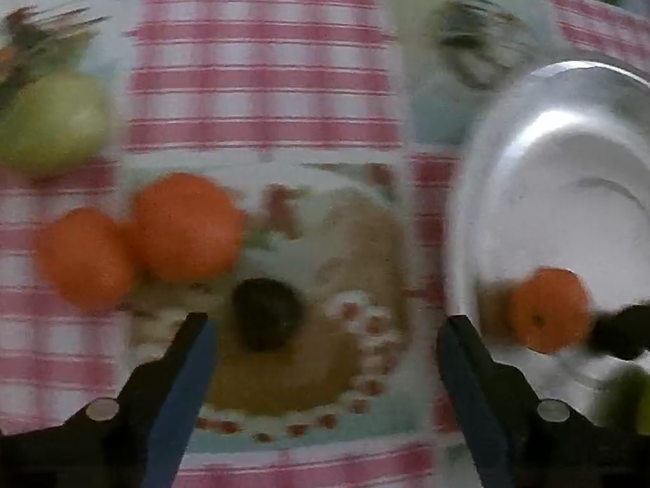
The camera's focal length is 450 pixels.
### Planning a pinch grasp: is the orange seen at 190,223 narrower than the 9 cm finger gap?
Yes.

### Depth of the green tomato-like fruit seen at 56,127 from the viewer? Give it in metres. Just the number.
0.139

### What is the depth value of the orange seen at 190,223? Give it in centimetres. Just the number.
14.0

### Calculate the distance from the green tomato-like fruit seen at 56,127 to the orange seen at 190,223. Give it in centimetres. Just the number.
6.2

